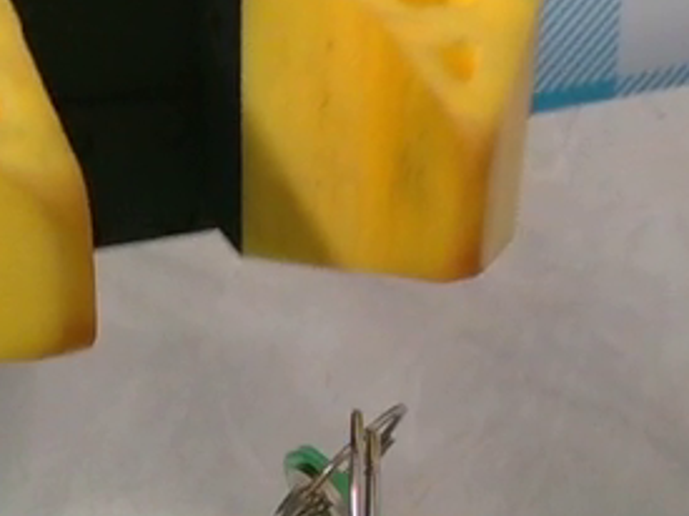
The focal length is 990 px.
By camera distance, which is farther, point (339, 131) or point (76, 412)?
point (76, 412)

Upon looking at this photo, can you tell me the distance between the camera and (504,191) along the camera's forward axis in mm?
92

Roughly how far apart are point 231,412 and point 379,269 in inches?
16.01

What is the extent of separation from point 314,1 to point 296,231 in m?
0.03

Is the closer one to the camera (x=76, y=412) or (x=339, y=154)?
(x=339, y=154)

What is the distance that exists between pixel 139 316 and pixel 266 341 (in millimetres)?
83

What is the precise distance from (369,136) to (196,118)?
57mm

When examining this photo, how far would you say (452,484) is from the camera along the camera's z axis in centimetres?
45.0

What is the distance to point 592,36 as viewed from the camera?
78.7cm

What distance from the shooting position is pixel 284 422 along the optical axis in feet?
1.61

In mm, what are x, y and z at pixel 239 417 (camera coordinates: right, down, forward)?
(-53, 80, 499)

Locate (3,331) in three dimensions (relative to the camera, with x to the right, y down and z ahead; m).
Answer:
(-0.026, 0.006, 0.076)

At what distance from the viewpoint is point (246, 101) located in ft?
0.44

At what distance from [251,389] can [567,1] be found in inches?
16.90

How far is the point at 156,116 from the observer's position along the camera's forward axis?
0.493 feet

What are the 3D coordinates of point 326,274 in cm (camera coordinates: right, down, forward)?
(-1.0, 1.0, 59.5)

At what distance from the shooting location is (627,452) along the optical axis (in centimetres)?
45.6

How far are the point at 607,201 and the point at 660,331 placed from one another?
0.432 feet

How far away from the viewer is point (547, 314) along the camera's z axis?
0.55 metres

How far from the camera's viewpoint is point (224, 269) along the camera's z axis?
60.7 cm
